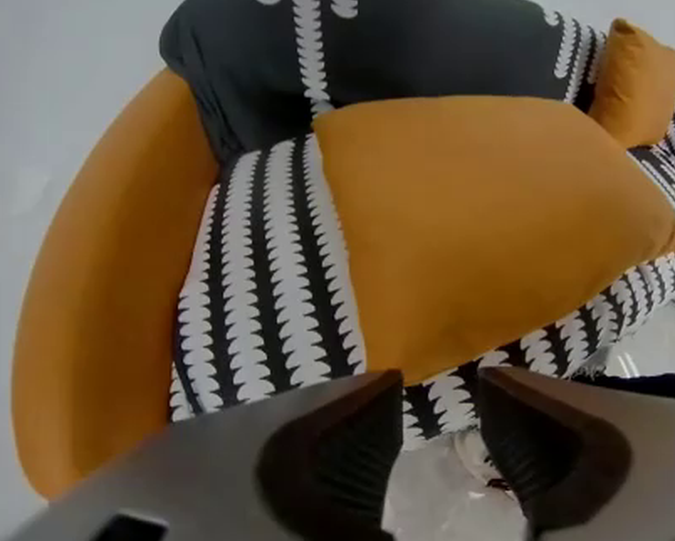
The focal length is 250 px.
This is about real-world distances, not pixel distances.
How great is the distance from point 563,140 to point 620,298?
0.783ft

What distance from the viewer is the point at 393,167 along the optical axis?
229 mm

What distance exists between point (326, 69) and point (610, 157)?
1.542ft

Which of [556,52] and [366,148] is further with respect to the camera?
[556,52]

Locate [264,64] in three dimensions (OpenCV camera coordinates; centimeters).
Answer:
(-14.4, -32.9, 35.7)

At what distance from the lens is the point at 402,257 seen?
0.191 m

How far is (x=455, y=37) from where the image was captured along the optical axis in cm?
31.9

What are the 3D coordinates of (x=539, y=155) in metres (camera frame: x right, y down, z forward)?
(0.215, -0.128, 0.199)

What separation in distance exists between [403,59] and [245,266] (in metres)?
0.430

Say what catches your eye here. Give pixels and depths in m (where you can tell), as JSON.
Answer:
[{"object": "large cushion", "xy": [477, 225]}, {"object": "dark backrest", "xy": [413, 42], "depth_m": 0.334}]

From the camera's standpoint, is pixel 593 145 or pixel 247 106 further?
pixel 247 106

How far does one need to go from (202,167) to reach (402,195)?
1.186 feet

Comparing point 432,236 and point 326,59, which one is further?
point 326,59

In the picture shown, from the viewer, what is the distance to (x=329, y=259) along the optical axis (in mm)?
304

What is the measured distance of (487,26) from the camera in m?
0.293

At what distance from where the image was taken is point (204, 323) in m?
0.295

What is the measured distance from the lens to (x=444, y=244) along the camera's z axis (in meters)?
0.181

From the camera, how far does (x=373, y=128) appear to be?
0.876 ft
